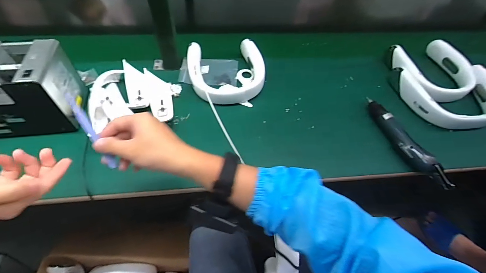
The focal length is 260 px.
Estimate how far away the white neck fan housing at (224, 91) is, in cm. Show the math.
Edge pixels: (188, 71), (265, 71)
Physical size across the line of sight ≈ 19.7 cm
Size in pixels = 265 − 188 = 77 px
Depth = focal length × physical size ÷ size in pixels = 260 × 19.7 ÷ 77 = 66.5 cm
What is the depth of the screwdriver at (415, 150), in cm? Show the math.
Edge pixels: (366, 99), (455, 187)
Physical size across the line of sight ≈ 27.8 cm
Size in pixels = √((455 − 366)² + (187 − 99)²) = 125 px
Depth = focal length × physical size ÷ size in pixels = 260 × 27.8 ÷ 125 = 57.8 cm
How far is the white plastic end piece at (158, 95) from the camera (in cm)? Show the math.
Edge pixels: (152, 73), (161, 121)
Physical size across the line of sight ≈ 11.7 cm
Size in pixels = √((161 − 152)² + (121 − 73)²) = 49 px
Depth = focal length × physical size ÷ size in pixels = 260 × 11.7 ÷ 49 = 62.1 cm
